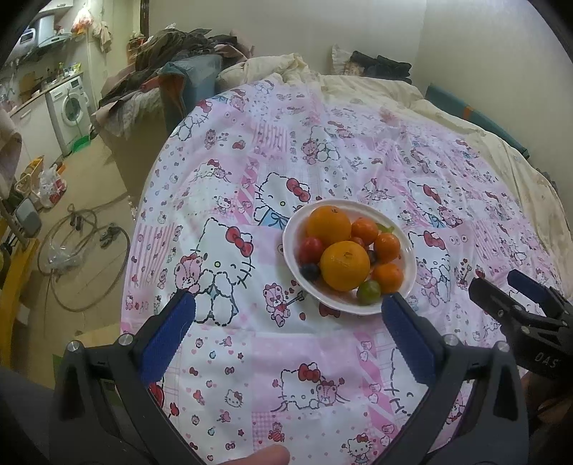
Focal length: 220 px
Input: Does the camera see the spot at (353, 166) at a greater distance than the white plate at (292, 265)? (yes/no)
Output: yes
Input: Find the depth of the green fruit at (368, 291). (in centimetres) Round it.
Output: around 24 cm
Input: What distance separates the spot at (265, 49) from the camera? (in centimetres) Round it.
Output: around 111 cm
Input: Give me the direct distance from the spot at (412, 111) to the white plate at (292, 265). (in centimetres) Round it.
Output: around 121 cm
